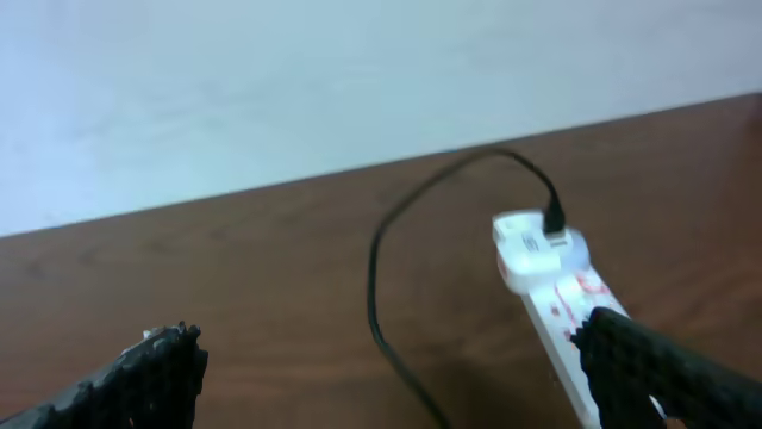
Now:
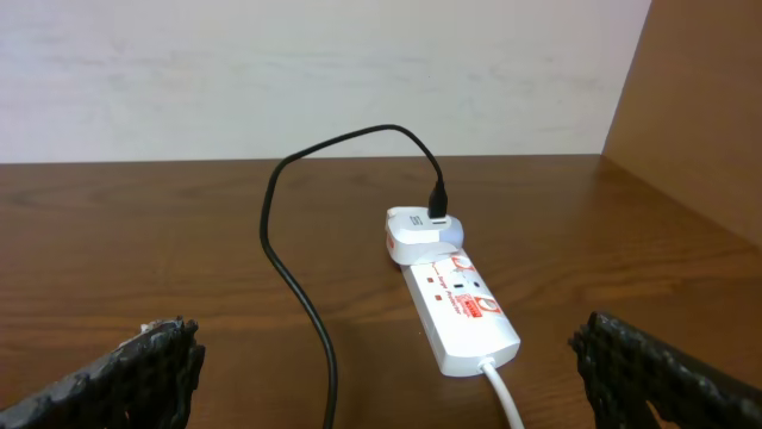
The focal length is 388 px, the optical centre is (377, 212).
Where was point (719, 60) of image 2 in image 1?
out of view
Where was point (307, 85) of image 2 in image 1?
[386, 88]
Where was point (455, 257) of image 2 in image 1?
[582, 278]
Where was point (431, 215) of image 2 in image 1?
[547, 231]
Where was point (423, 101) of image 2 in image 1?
[515, 77]
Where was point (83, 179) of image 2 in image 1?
[201, 218]
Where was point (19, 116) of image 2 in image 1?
[143, 171]
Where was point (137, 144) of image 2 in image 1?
[238, 177]
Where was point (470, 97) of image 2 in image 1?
[572, 59]
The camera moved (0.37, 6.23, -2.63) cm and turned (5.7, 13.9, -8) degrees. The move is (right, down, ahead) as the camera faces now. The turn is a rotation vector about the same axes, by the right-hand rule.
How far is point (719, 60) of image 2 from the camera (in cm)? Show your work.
Match in image 1: out of view, so can't triangulate
Estimated depth ≈ 49.7 cm
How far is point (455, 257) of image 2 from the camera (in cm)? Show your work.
Match in image 1: (582, 278)
Lens distortion: small
Without the rotation = (582, 278) rotated by (-5.7, -13.9, 8) degrees = (464, 331)
Shift in y = 331 − 257 = 74 px
Pixels from centre = 331 − 212 = 119 px
Depth = (focal length × move down − pixels from centre × move ahead) ÷ shift = (388 × 6.23 − 119 × (-2.63)) ÷ 74 = (2417.24 − (-312.97)) ÷ 74 = 2730.21 ÷ 74 = 36.9 cm
